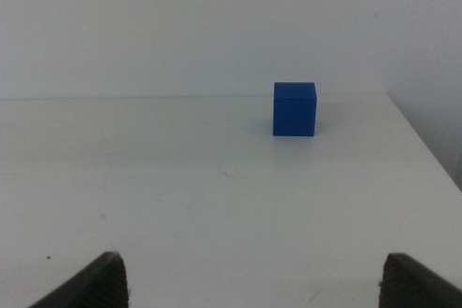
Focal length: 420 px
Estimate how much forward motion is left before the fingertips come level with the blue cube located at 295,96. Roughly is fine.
Approx. 39 cm.
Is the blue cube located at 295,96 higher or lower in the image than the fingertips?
The blue cube located at 295,96 is higher in the image.
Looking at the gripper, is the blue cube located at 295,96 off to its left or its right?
It's right for the blue cube located at 295,96.
